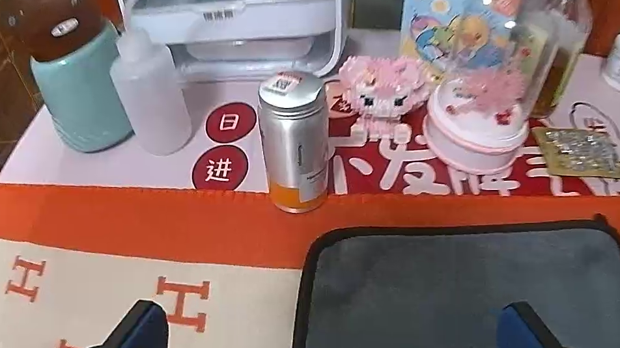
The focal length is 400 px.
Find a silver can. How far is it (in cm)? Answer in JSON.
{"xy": [295, 143], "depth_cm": 28.8}
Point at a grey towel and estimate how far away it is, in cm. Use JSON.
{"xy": [435, 325], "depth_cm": 27.3}
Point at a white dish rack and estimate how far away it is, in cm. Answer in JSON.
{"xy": [226, 0], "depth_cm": 36.9}
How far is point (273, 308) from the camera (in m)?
0.295
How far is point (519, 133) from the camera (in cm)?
35.3
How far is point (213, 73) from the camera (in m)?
0.462
